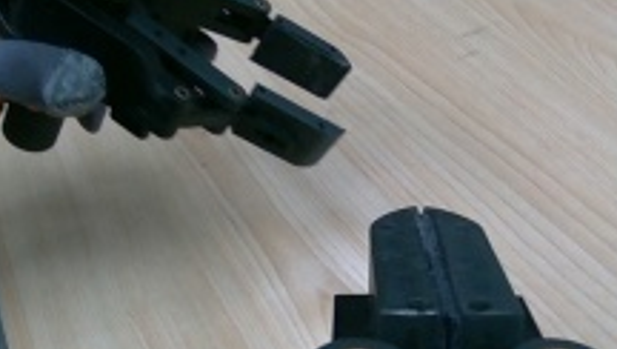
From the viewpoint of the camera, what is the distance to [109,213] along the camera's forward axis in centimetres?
33.4

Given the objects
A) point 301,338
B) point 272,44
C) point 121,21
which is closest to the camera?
point 121,21

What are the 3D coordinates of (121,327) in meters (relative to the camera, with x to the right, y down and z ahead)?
(-0.082, 0.068, 0.278)

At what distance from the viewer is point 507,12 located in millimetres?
424

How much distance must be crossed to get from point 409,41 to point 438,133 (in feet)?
0.317

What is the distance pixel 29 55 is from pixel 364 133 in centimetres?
18.2

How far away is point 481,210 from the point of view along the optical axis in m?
0.296

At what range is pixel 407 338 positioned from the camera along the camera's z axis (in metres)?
0.074

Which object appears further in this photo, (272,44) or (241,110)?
(272,44)

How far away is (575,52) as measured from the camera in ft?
1.240

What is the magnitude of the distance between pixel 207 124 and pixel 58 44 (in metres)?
0.056

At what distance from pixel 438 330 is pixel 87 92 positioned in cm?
17.8

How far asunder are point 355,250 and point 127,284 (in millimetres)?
108

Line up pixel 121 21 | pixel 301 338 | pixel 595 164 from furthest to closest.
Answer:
pixel 595 164, pixel 301 338, pixel 121 21

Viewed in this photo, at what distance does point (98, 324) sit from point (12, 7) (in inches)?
5.34

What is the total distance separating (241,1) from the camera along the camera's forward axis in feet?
0.891

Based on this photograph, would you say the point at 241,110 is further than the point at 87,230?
No

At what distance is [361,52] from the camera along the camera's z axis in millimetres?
412

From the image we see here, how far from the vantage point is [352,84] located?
0.388 metres

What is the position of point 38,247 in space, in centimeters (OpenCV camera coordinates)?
(-13.5, 3.7, 32.4)

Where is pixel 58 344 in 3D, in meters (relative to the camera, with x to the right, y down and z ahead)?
(-0.108, 0.075, 0.277)

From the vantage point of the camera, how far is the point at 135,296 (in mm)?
290

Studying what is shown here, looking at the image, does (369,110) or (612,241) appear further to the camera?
(369,110)
